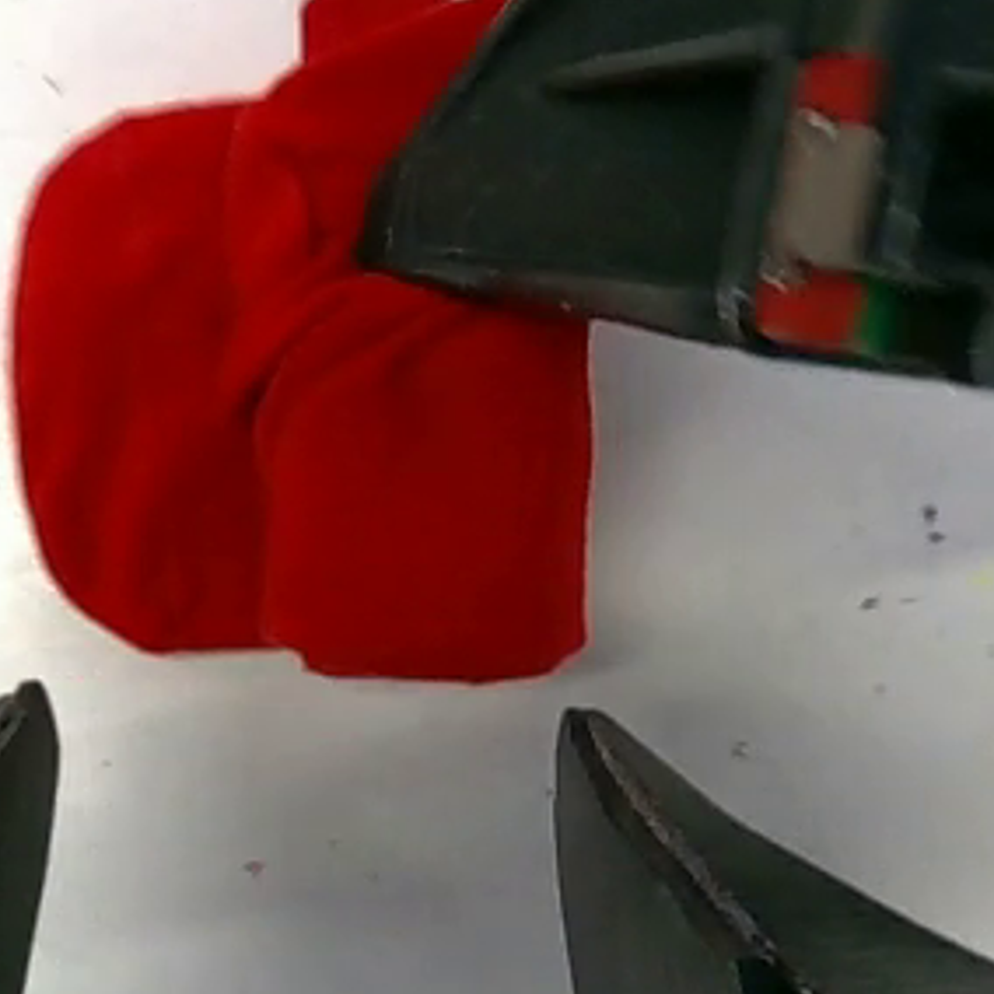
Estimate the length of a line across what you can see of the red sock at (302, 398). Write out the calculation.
Real span ~ 7.5 cm
Endpoints: (302, 64), (302, 656)
Span in the image = 656 - 64 = 592 px
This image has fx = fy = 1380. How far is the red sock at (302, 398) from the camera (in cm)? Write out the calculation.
Distance from the camera = focal length * real span / span in the image = 1380 * 7.5 / 592 = 17.5 cm
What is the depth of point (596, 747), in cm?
13.0
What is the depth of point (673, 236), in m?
0.129
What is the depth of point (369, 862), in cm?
20.0
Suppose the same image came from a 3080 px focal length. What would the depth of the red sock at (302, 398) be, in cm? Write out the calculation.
Distance from the camera = focal length * real span / span in the image = 3080 * 7.5 / 592 = 39.0 cm
